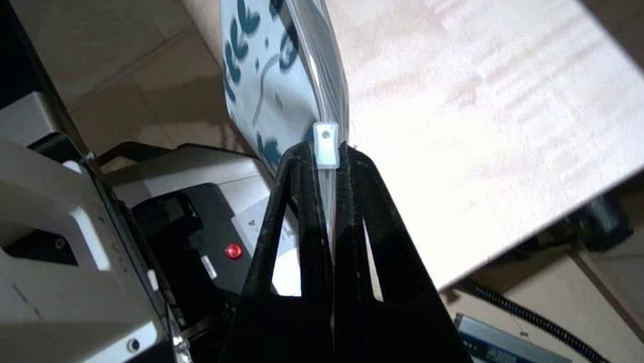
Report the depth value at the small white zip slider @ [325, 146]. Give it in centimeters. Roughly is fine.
Roughly 13 centimeters

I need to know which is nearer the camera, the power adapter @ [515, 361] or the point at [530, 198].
The point at [530, 198]

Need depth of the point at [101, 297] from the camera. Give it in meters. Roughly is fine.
Roughly 0.32 meters

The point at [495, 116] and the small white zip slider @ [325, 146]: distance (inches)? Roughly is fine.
Roughly 7 inches

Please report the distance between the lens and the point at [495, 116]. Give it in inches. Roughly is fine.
Roughly 11 inches

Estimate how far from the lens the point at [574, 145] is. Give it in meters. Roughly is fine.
Roughly 0.27 meters

